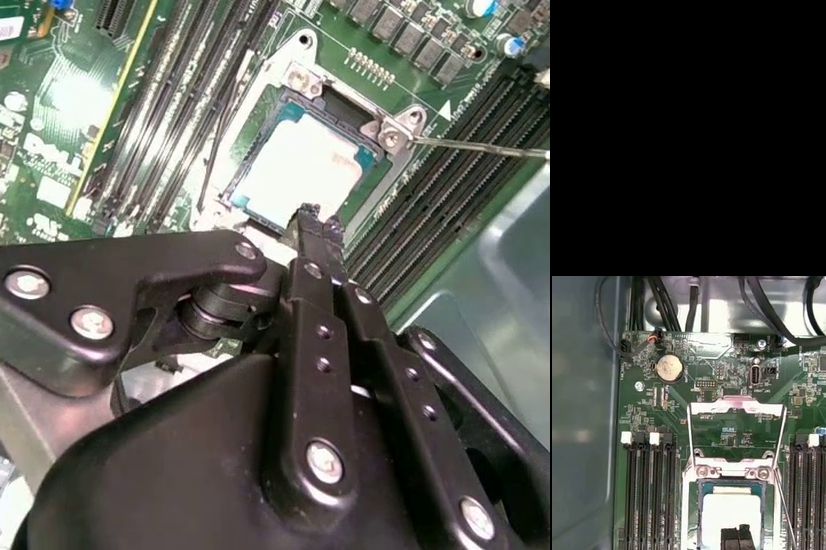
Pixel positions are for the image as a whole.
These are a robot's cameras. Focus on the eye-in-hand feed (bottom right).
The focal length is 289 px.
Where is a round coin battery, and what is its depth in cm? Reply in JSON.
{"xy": [670, 369], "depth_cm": 21.9}
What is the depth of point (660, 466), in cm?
21.8
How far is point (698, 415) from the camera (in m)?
0.224
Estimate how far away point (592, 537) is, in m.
0.192
